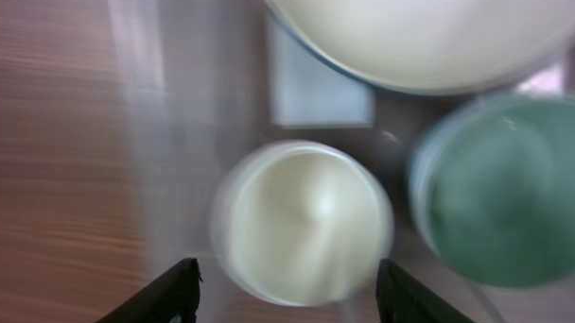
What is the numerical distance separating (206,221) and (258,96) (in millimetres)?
113

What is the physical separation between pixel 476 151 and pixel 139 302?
23.7 cm

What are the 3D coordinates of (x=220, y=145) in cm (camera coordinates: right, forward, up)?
(-5.4, 24.9, 1.3)

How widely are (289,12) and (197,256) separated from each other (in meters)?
0.207

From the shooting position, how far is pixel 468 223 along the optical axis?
227 mm

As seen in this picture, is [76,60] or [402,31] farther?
[76,60]

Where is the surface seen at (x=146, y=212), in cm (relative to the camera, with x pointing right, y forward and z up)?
(-12.1, 26.2, -4.4)

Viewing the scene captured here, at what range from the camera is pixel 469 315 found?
0.266 metres

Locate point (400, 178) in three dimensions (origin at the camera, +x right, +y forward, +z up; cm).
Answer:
(9.1, 24.6, -1.3)

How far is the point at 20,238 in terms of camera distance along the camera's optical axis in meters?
0.272

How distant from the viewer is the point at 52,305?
11.13 inches

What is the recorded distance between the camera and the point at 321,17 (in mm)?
198

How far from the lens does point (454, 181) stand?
0.231 m

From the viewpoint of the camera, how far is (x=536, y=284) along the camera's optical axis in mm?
185

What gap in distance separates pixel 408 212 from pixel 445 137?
0.290ft

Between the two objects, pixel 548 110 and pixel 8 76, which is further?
pixel 8 76

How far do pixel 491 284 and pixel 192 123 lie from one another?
239 millimetres

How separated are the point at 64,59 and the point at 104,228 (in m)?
0.142

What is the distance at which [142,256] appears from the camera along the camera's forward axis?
27.0 cm

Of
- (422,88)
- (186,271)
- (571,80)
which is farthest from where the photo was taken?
(571,80)

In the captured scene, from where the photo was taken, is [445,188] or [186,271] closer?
[186,271]

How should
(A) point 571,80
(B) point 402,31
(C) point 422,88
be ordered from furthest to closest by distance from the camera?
(A) point 571,80
(B) point 402,31
(C) point 422,88

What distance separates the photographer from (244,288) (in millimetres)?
271
